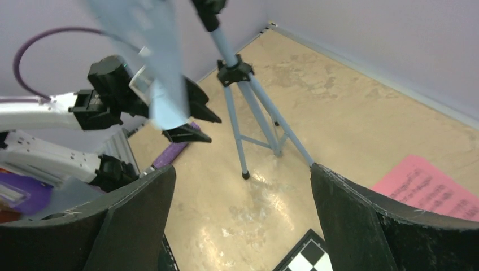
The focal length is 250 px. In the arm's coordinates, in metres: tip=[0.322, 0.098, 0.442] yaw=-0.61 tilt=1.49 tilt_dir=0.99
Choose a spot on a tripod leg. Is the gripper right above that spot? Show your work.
Tripod leg: at (228, 96)
Where the gripper would land: below the image
Error right in the image ≈ -0.084 m
Error up in the image ≈ 0.261 m
Image right, in the arm's axes = (cos(yaw), sin(yaw)) = (cos(-0.61), sin(-0.61)) = (0.820, -0.573)
Image up, in the arm's axes = (-sin(yaw), cos(yaw)) = (0.573, 0.820)
Move = error right * image right + error up * image up = -0.084 * (0.820, -0.573) + 0.261 * (0.573, 0.820) = (0.081, 0.262) m
Goal = tip + move = (0.322, 0.098) + (0.081, 0.262) = (0.403, 0.360) m
Length of the move = sqrt(0.081^2 + 0.262^2) = 0.274 m
Lined up (within 0.02 m)? 0.274 >= 0.02, so no
